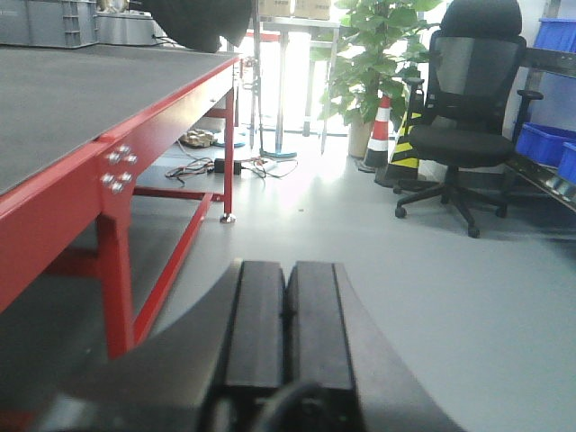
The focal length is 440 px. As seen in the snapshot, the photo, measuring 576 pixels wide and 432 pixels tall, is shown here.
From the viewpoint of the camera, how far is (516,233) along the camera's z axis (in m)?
2.288

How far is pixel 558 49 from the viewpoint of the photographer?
2.175 metres

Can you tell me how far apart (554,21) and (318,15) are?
4.732 ft

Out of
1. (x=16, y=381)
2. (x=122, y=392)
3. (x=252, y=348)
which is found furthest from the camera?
(x=16, y=381)

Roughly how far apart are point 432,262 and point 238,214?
97.1 centimetres

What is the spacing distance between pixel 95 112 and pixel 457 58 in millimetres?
2214

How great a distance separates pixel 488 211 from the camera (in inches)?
100.33

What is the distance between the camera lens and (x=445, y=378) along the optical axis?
131.4 cm

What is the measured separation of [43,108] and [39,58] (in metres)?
0.825

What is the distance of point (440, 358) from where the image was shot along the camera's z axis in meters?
1.389

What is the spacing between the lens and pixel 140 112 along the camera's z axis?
861 mm

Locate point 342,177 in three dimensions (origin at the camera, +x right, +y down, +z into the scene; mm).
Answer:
(424, -109, 2946)

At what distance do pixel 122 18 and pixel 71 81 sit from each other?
4.197 ft

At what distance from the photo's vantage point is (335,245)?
205.4 centimetres

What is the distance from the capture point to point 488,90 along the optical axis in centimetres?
246.0

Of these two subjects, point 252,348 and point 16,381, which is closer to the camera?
point 252,348

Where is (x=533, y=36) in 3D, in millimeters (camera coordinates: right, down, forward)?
(1402, -868, 2468)

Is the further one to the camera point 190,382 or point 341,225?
point 341,225

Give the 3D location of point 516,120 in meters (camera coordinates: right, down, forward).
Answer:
(1.337, -0.416, 2.523)

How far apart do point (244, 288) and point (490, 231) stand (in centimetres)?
244.9

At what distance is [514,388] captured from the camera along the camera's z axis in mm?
1292

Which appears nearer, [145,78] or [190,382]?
[190,382]

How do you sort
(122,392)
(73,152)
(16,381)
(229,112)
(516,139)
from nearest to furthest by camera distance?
1. (122,392)
2. (73,152)
3. (16,381)
4. (229,112)
5. (516,139)
